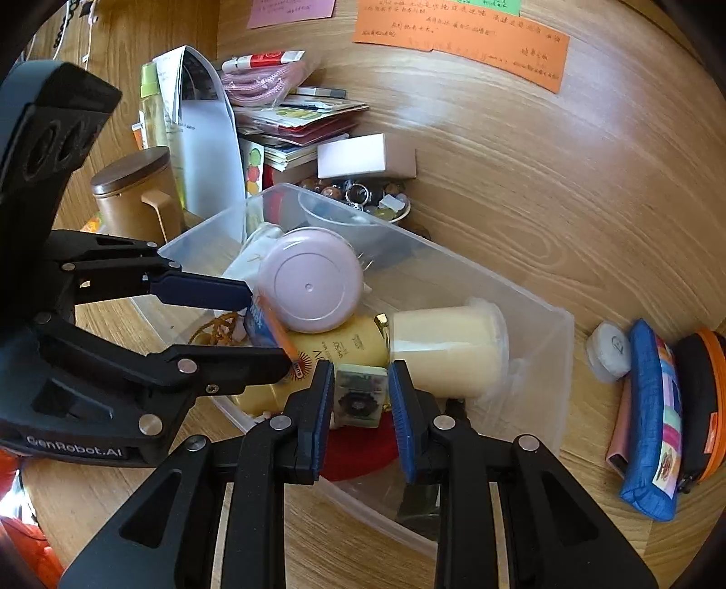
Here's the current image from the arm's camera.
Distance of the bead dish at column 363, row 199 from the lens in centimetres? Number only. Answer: 24.1
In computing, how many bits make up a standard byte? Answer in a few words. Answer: Eight bits
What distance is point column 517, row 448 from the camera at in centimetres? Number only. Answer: 6.2
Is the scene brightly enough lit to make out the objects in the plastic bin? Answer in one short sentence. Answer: Yes, the scene is lit well enough to make out the objects in the bin.
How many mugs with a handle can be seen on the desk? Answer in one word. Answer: One
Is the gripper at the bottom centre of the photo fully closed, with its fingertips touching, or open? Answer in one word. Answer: Open
